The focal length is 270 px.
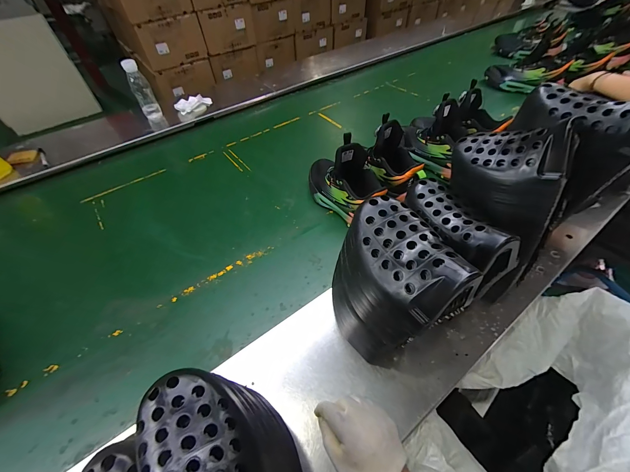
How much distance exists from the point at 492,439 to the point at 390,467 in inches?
14.69

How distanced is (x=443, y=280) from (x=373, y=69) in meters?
1.264

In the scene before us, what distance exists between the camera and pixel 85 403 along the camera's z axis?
16.87 inches

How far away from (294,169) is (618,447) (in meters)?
0.784

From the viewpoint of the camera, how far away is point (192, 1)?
2036 mm

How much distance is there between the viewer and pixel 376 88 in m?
1.111

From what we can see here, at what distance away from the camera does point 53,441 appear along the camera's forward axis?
39.5 centimetres

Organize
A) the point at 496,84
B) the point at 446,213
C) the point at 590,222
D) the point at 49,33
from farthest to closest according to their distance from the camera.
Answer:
the point at 49,33, the point at 496,84, the point at 590,222, the point at 446,213

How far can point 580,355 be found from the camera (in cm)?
55.6

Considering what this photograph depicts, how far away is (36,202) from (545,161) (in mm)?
1090

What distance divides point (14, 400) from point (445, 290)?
0.669 meters

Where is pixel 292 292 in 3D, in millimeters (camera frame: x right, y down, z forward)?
(-43, 111, 538)

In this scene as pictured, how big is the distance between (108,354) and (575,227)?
106.3 centimetres

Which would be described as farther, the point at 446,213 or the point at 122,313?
the point at 122,313

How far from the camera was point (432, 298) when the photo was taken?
25.9 centimetres

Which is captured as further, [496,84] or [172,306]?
[496,84]

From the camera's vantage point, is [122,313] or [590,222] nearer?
[122,313]

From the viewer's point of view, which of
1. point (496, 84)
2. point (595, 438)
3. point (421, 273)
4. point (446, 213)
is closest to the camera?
point (421, 273)

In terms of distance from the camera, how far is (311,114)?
98.1cm

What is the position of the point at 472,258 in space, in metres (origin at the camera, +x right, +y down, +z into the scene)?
(0.177, 0.025, 0.308)

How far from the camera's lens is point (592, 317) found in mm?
523

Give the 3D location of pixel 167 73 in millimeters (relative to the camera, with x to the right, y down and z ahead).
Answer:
(-1169, -1290, 2167)

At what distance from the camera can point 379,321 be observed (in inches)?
13.15
